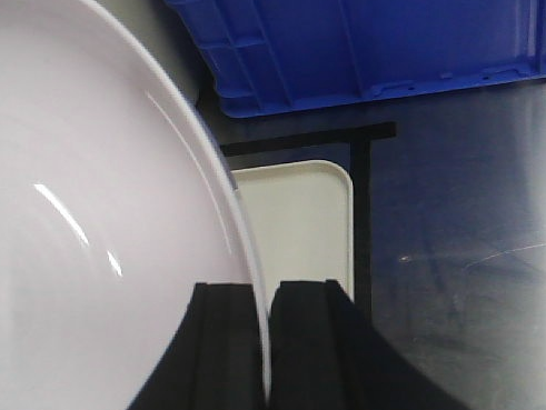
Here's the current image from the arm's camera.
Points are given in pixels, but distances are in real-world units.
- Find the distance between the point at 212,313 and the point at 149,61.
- 60 mm
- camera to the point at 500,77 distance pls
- 438 mm
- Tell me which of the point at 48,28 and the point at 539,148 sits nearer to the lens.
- the point at 48,28
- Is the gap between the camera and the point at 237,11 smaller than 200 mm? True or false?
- false
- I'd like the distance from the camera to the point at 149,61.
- 125 mm
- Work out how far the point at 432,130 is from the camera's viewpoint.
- 441 mm
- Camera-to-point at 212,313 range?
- 102 mm
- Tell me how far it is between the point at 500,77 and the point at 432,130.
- 68 mm
